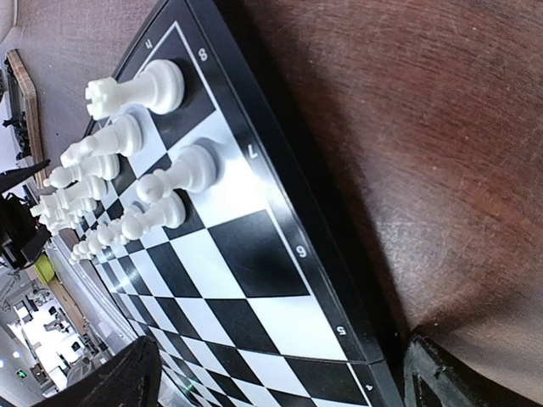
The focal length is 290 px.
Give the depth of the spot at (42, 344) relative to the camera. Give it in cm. 266.8 centimetres
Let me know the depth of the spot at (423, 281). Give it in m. 0.081 metres
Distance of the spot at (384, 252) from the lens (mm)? 85 millimetres
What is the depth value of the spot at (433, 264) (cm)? 7.7 centimetres
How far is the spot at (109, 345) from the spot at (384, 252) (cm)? 90.9 centimetres
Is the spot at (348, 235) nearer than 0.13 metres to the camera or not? yep
